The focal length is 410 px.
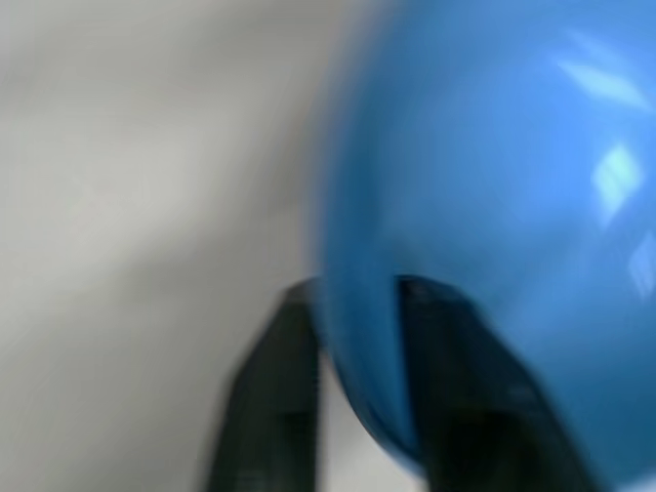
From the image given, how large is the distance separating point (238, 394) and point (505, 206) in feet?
0.294

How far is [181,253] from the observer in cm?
12.0

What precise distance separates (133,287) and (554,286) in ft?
0.412

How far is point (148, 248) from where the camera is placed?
0.389ft

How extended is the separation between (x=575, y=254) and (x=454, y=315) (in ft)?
0.236

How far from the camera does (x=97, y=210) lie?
0.116 metres

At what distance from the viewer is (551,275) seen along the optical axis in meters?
0.121

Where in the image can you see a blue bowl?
(491,185)

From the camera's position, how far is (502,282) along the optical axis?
0.118 m

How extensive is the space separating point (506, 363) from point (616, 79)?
0.101 meters

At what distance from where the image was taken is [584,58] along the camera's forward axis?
11.2 centimetres

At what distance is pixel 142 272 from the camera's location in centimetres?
11.8

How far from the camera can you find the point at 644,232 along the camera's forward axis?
121mm

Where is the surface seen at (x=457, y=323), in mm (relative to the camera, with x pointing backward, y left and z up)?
(-71, -24, -14)

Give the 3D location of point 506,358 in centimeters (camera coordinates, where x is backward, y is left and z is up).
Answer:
(-6.6, -3.0, -1.9)
